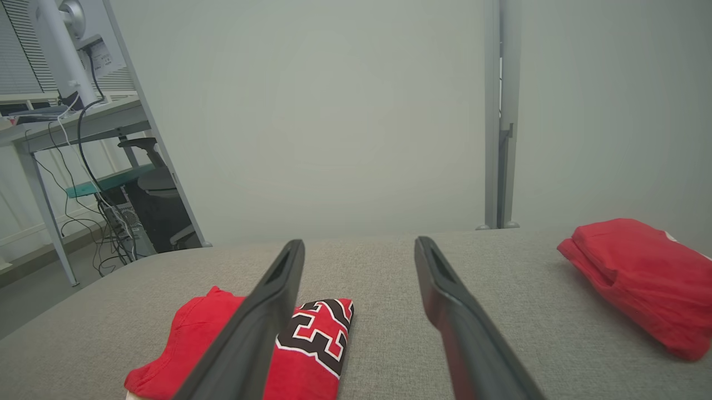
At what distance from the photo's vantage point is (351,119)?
724mm

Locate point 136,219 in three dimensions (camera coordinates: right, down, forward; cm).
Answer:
(-103.6, 9.7, 127.6)

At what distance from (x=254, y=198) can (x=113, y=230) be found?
0.860 metres

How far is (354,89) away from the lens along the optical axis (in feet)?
2.279

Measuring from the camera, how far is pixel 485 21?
1.946 feet

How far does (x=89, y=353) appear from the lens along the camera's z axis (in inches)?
13.74

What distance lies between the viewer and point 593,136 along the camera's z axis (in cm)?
62.4

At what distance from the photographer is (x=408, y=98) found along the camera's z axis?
67.9 centimetres

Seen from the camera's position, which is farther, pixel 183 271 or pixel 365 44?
pixel 365 44

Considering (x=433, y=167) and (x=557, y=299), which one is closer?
(x=557, y=299)

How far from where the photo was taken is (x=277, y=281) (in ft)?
0.284

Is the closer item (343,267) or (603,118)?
(343,267)

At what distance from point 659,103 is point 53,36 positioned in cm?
170.6

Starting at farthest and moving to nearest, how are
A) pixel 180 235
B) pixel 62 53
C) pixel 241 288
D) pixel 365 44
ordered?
1. pixel 180 235
2. pixel 62 53
3. pixel 365 44
4. pixel 241 288

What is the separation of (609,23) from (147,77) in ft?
3.813

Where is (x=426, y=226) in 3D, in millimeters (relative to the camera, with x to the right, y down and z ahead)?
(205, 80, 791)

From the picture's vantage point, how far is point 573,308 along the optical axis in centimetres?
28.1

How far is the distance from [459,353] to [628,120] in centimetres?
81.6

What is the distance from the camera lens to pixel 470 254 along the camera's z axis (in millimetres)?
408

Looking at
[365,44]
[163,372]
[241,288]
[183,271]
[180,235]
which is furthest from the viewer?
[180,235]

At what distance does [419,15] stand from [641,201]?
69.4cm

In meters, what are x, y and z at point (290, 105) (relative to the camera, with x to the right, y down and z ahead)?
(-0.176, -0.252, 0.741)

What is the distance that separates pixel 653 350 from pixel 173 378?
0.437 m
